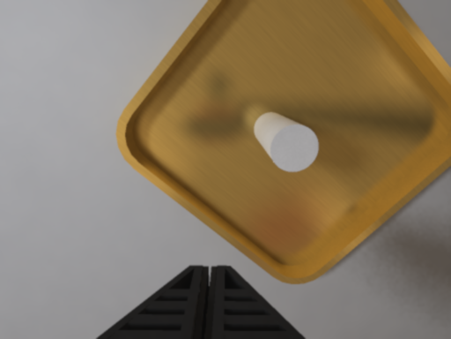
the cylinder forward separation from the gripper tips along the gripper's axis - 7.6 centimeters
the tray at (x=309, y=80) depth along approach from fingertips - 15.1 centimeters
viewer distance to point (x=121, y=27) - 19.7 centimeters
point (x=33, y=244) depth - 24.9 centimeters
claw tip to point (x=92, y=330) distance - 27.3 centimeters
